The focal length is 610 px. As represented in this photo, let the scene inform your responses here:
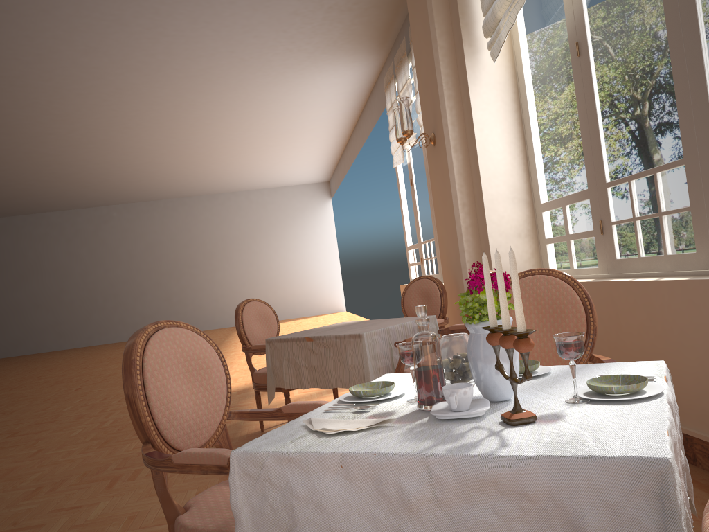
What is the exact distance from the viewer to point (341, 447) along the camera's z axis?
1.13 m

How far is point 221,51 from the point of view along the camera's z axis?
7.67 m

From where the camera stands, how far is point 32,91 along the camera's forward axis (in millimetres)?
8175

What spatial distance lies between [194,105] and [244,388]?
208 inches

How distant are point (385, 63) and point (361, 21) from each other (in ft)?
5.09

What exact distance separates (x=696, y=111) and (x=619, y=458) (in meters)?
2.18

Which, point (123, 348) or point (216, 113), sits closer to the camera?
point (216, 113)

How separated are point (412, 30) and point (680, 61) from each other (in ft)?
8.76

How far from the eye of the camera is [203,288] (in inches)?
718

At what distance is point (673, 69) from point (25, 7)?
5.91m

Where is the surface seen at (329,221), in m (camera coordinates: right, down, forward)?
(-0.77, -1.59, 18.73)

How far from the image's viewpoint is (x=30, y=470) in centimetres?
404

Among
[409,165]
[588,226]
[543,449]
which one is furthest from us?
[409,165]

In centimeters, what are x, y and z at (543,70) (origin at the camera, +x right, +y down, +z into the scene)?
(119, -128, 386)

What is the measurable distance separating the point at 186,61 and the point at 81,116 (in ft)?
8.62

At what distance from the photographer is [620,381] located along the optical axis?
1299 mm

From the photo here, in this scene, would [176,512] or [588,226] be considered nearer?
[176,512]

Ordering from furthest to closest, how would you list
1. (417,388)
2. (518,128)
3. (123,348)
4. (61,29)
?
(123,348) > (61,29) > (518,128) > (417,388)

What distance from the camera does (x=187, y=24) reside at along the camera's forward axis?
6.80m

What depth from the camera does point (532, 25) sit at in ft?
12.9

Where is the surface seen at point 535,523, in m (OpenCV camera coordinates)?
(0.28, 0.38, 0.95)

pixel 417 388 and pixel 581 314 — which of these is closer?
pixel 417 388

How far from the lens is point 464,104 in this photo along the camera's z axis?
433 cm
